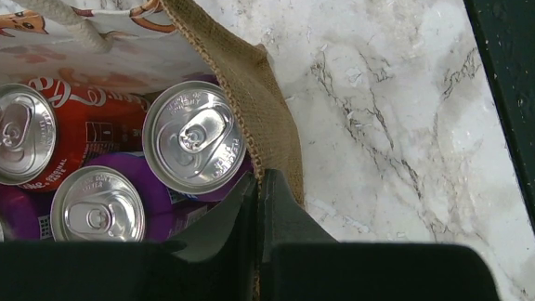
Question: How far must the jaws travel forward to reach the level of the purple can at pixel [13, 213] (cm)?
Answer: 1.3 cm

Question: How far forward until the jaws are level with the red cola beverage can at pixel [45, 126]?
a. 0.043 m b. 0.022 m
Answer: a

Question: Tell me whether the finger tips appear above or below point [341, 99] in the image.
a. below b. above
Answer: a

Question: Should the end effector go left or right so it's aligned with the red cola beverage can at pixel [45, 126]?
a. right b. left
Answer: b

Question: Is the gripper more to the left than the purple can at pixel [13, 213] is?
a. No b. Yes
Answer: a

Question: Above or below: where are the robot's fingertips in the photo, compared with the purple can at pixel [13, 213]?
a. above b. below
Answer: a

